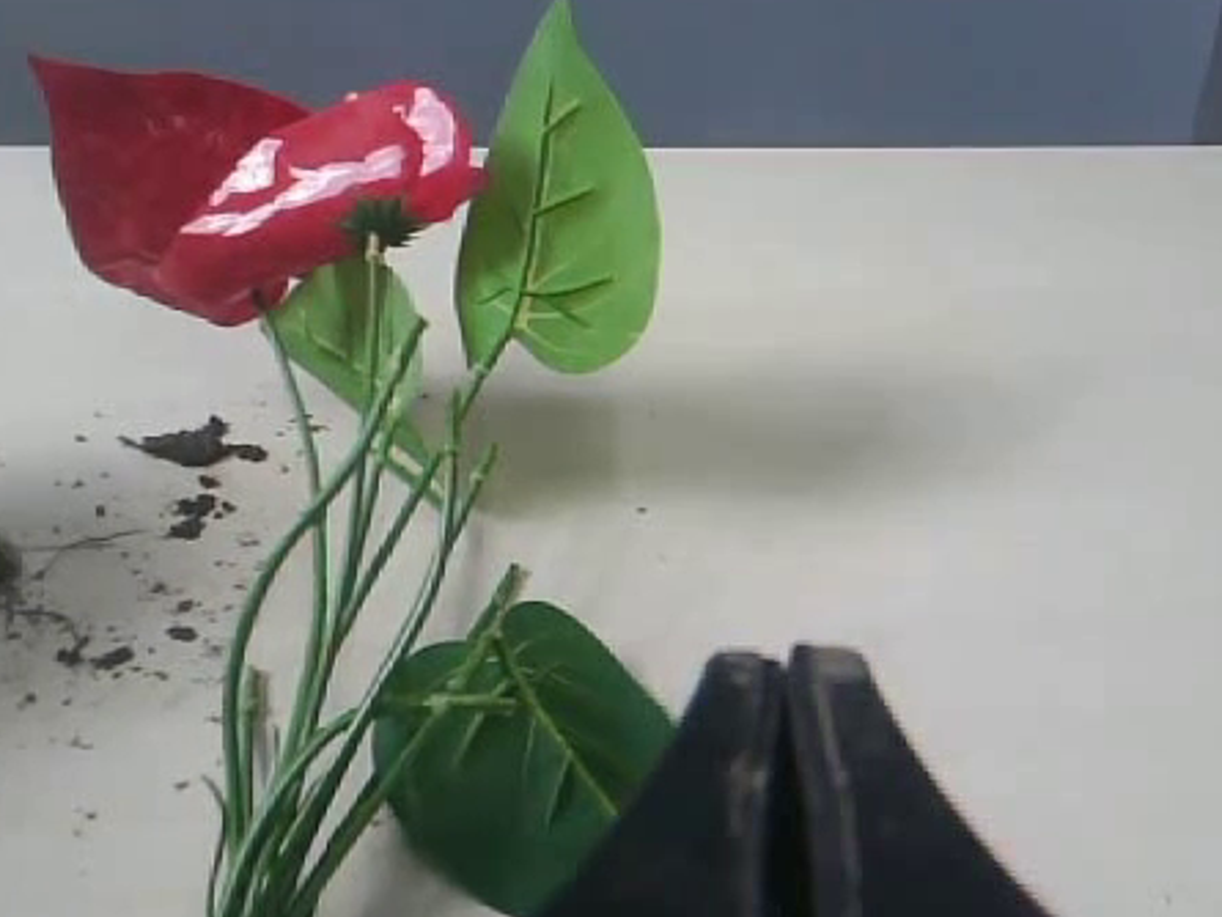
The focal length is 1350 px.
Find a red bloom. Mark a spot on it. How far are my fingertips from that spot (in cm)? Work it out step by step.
Where the fingertips would meet: pixel (786, 745), depth ≈ 12.0 cm
Red bloom: pixel (207, 193), depth ≈ 45.0 cm
Forward = object depth − fingertip depth = 45.0 − 12.0 = 33.0 cm
Right of the fingertips ≈ -19.3 cm
Down from the fingertips ≈ -9.5 cm
Straight-line distance = √(forward² + right² + down²) = √(33.0² + (-19.3)² + (-9.5)²) = 39.4 cm
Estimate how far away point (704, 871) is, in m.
0.080
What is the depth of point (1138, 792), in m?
0.364
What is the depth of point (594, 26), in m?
0.956
